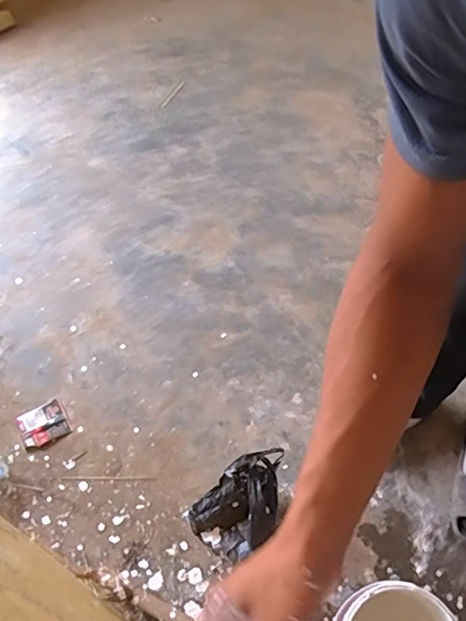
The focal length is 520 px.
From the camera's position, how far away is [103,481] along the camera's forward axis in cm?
104.0

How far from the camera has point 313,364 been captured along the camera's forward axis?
114.4 centimetres

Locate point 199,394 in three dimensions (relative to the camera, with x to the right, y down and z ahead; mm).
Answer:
(-71, 184, 1124)

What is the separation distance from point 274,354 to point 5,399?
594 mm

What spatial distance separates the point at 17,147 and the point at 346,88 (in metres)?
0.984

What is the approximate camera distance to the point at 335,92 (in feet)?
5.376

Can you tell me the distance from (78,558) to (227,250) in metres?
0.758

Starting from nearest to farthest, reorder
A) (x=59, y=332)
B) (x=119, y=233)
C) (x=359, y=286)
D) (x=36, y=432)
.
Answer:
1. (x=359, y=286)
2. (x=36, y=432)
3. (x=59, y=332)
4. (x=119, y=233)

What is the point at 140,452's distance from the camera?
1.064 metres

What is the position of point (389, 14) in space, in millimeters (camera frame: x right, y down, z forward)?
(81, -152, 274)

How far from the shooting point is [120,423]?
1100 millimetres

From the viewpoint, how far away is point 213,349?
116.9 centimetres

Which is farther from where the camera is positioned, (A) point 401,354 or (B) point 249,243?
(B) point 249,243

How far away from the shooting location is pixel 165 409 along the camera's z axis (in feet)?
3.643

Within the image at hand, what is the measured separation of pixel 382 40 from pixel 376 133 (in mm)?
1330

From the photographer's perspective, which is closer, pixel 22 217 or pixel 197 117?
pixel 22 217

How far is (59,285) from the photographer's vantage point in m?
1.277

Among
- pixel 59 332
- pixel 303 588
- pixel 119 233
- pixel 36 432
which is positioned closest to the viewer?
pixel 303 588

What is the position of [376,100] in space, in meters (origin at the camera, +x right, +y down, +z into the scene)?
(0.434, -0.627, 1.586)

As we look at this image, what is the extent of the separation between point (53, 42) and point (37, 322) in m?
1.054

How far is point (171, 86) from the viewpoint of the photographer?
5.335 feet

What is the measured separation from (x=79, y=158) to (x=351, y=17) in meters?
1.035

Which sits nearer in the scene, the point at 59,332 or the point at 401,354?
the point at 401,354
